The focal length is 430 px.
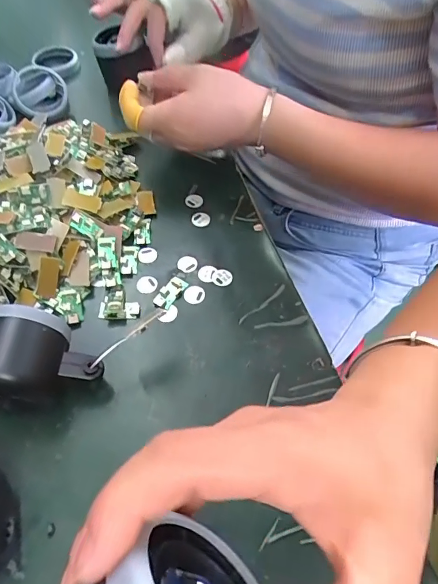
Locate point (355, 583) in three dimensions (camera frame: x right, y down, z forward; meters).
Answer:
(0.039, 0.083, 0.123)

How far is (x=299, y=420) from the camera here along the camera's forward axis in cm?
14.0

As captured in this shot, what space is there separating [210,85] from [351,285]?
301 mm

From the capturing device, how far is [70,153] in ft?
1.282

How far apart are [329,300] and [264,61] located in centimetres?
30.6

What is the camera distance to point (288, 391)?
30.7 centimetres

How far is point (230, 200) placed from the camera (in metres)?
0.411

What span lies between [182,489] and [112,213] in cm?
29.8

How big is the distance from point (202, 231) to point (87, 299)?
118mm

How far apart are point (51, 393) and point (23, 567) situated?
3.79 inches

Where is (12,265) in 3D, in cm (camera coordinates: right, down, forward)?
(-16.0, -2.1, 33.8)

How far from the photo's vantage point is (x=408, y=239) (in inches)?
21.30

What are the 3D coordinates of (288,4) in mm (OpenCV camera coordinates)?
(63, -259, 392)

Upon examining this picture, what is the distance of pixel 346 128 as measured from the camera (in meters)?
0.374

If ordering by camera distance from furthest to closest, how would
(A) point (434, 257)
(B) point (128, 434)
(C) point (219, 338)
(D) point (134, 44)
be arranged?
(A) point (434, 257) → (D) point (134, 44) → (C) point (219, 338) → (B) point (128, 434)

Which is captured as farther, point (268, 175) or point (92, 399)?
point (268, 175)

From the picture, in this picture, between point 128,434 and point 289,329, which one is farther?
point 289,329

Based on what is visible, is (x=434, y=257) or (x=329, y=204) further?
(x=434, y=257)

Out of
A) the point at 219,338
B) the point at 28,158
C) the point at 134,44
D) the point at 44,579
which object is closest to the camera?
the point at 44,579

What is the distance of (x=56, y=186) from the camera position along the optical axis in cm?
36.9

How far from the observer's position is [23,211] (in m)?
0.355

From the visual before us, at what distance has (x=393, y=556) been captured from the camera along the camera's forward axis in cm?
12.9

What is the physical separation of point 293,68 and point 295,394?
34.6 cm
